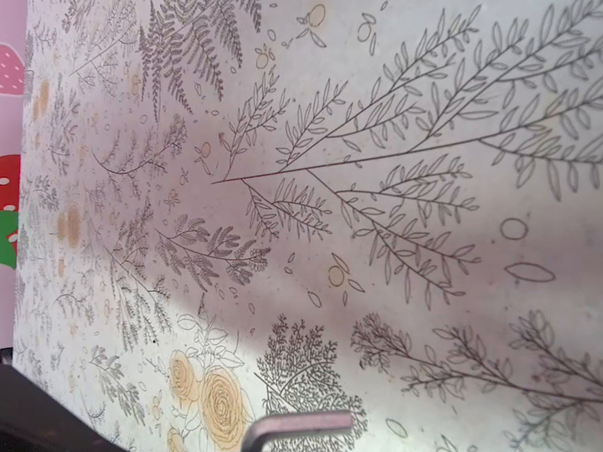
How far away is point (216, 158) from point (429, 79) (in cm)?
11.7

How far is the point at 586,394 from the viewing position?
0.109 m

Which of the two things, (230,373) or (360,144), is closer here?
(360,144)

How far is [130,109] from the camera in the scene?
297 millimetres

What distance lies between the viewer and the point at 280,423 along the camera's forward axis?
0.096 meters

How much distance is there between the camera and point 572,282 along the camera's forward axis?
0.112 m

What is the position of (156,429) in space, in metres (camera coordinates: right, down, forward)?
(-0.094, 0.123, 0.259)

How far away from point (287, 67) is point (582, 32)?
4.15 inches

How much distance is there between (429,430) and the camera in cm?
13.5

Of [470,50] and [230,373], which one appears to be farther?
[230,373]

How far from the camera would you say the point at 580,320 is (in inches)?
4.35

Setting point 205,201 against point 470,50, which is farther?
point 205,201

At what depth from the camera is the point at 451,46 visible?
135 millimetres

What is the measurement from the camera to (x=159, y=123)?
0.870ft

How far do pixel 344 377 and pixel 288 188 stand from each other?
75 mm

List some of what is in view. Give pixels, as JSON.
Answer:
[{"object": "L-shaped hex key", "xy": [300, 423]}]

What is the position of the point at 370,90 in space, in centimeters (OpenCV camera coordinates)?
(2.3, -4.5, 15.5)

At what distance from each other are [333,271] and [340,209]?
0.073ft
